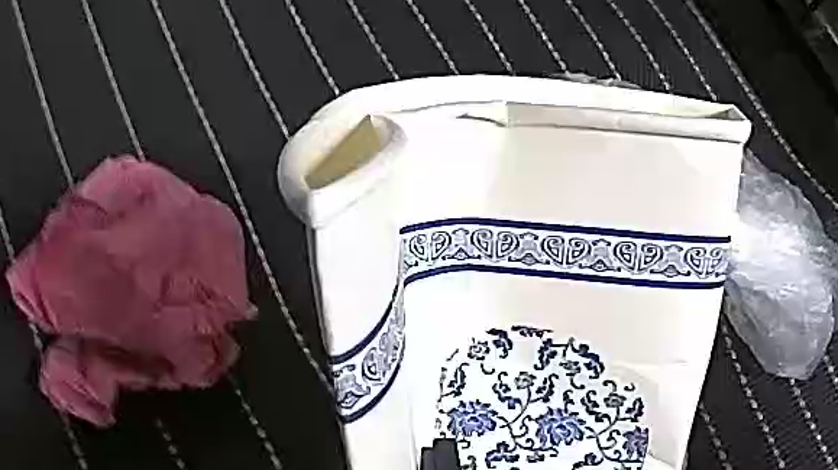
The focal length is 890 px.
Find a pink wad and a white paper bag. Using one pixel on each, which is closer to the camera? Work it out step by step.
Pink wad: pixel (135, 268), depth ≈ 17.5 cm
White paper bag: pixel (521, 248), depth ≈ 13.3 cm
Depths: 13.3 < 17.5
Closer to the camera: white paper bag
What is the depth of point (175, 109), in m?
0.237
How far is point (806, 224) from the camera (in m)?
0.244
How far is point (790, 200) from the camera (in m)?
0.246
